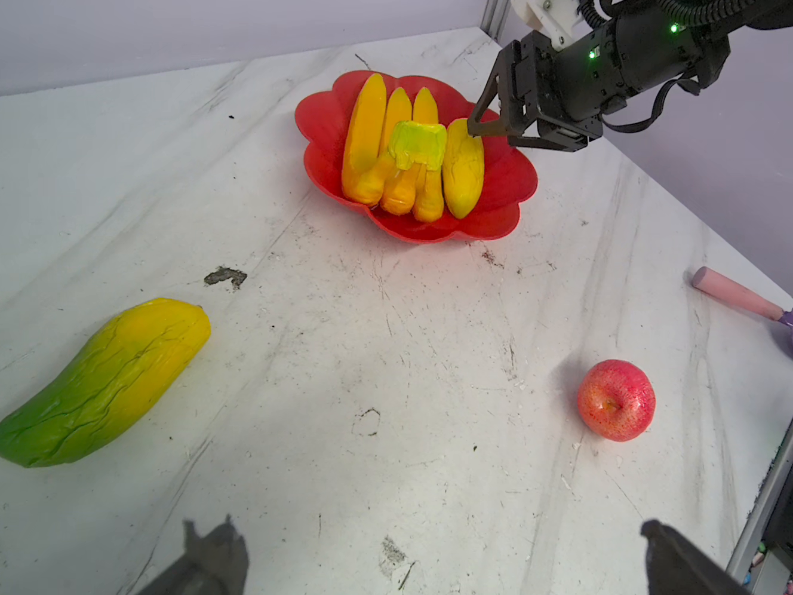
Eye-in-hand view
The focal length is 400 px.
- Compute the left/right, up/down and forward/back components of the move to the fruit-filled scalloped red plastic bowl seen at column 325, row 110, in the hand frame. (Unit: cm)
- 12.3 centimetres left; 8.3 centimetres up; 40.7 centimetres forward
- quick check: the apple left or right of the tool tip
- Right
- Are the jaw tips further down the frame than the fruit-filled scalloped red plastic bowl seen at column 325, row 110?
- Yes
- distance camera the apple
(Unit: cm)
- Approximately 32.5 centimetres
